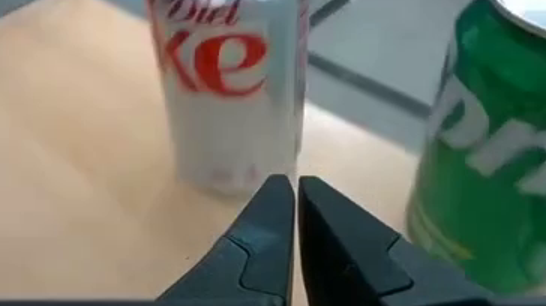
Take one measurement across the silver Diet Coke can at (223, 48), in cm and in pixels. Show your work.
True size ≈ 6.0 cm
Endpoints: (157, 61), (306, 32)
Size in the image = √((306 − 157)² + (61 − 32)²) = 152 px
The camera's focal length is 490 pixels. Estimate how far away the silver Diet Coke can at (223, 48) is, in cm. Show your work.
Distance = focal length × true size / size in the image = 490 × 6.0 / 152 = 19.3 cm
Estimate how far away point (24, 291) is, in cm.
20.9
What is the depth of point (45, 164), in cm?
26.3
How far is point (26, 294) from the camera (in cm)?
20.8
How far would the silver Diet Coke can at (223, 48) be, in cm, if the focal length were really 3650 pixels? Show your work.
Distance = focal length × true size / size in the image = 3650 × 6.0 / 152 = 144.1 cm
